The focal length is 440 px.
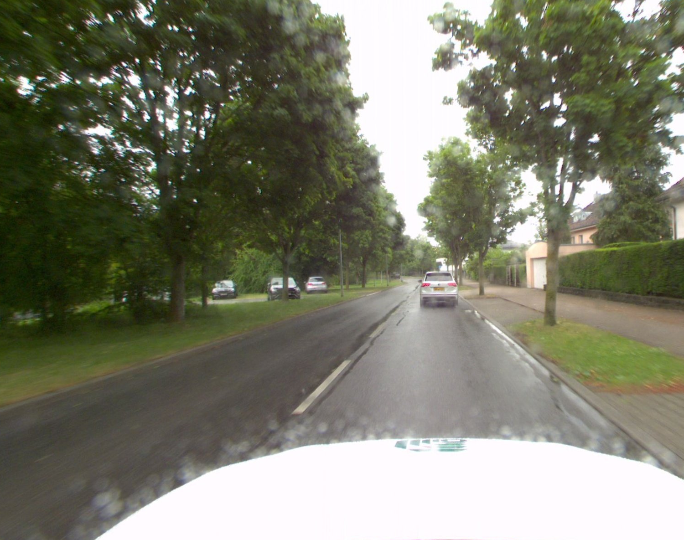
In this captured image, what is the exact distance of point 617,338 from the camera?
770cm

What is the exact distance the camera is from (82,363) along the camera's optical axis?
850cm

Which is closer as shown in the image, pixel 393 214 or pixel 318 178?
pixel 318 178

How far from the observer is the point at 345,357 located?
26.9ft

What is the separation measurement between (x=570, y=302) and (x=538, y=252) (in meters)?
15.5

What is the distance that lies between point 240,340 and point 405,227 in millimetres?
43234

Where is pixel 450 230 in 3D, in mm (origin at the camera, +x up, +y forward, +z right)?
(3938, 42903, 11029)

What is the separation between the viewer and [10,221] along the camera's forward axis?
13515 mm

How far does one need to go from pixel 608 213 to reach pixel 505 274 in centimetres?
1718

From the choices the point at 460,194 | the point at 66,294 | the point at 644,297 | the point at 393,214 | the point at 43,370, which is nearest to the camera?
the point at 43,370

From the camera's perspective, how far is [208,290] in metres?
19.1

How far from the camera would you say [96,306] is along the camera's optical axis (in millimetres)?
19972

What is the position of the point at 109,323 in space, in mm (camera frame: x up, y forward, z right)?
(-1749, 16328, -7405)

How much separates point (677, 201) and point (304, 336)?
21209 millimetres

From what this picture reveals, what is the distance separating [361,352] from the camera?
850cm

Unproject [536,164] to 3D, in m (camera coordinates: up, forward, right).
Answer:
(2.70, 10.68, 5.06)

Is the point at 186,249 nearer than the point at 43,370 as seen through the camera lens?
No

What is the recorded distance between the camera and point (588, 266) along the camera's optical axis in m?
19.1

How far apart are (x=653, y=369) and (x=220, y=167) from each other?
34.8 feet

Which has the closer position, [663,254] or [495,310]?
[663,254]

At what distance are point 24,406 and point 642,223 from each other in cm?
2961

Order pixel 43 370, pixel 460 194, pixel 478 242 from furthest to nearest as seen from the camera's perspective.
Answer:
pixel 460 194 → pixel 478 242 → pixel 43 370

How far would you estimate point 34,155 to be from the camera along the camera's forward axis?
35.4 ft
